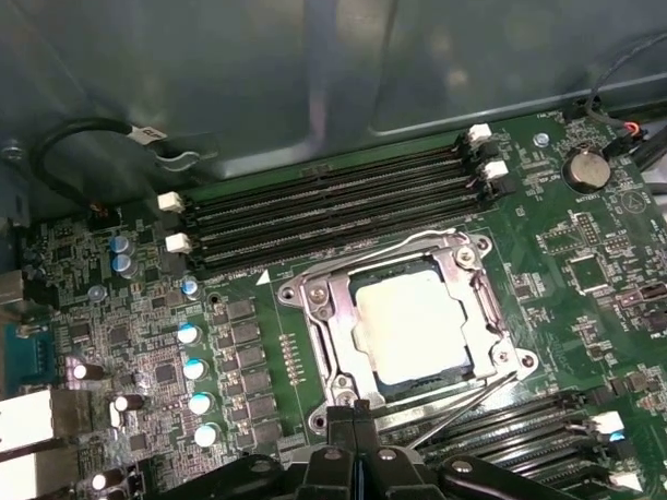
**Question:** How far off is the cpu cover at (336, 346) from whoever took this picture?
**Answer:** 18.3 centimeters

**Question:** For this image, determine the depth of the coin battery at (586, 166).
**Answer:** 21.7 centimeters

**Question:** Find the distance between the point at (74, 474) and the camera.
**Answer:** 16.2 centimeters

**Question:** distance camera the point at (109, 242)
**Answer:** 19.6 centimeters

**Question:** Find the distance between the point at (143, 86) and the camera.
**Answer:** 14.8 centimeters

